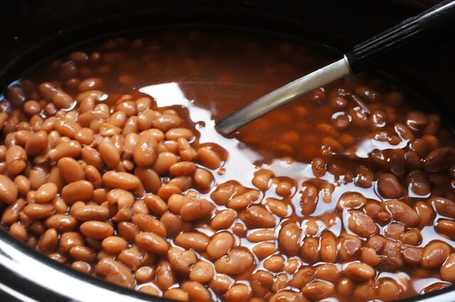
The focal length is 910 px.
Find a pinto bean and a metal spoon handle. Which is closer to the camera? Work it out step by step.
Pinto bean: pixel (114, 273), depth ≈ 33.1 cm
Metal spoon handle: pixel (284, 95), depth ≈ 36.9 cm
Compare the depths: 33.1 < 36.9
Closer to the camera: pinto bean
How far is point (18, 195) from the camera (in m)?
0.359
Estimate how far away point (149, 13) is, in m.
0.431
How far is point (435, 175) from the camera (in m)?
0.374
